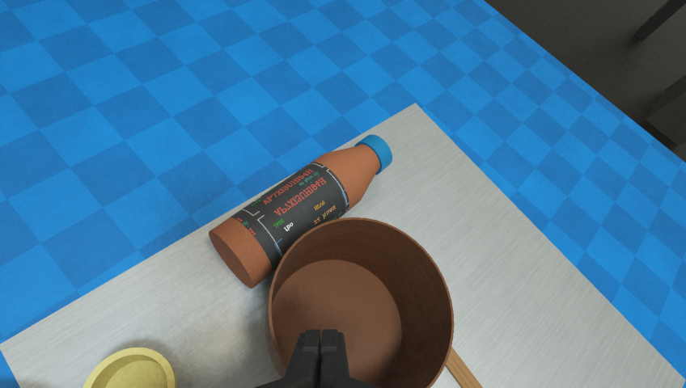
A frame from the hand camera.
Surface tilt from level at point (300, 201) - 6 degrees
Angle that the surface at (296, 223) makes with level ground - 31 degrees
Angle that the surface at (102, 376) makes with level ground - 86 degrees
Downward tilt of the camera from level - 59 degrees
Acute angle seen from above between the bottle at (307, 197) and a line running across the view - 44 degrees
